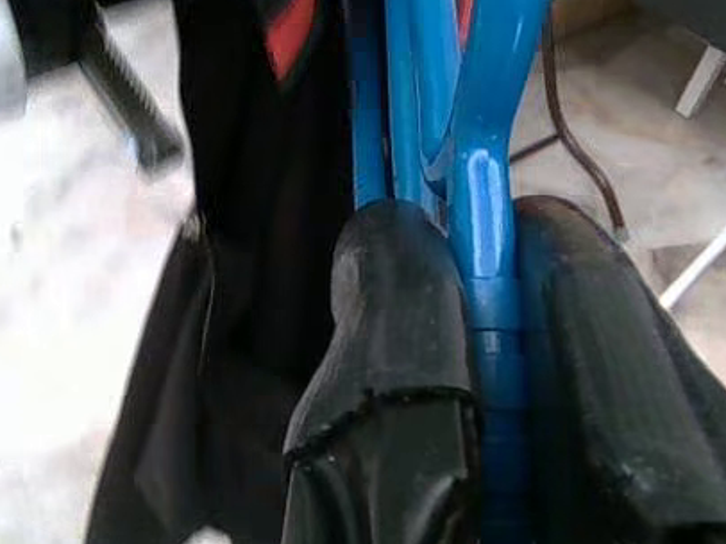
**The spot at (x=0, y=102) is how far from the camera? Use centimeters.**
18 cm

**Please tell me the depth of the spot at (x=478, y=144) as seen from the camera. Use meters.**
0.08 m

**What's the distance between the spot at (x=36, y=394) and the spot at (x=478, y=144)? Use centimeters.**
102 cm

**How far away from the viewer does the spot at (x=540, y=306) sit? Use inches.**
3 in

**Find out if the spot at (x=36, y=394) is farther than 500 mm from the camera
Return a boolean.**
true

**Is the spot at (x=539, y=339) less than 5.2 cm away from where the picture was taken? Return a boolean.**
false

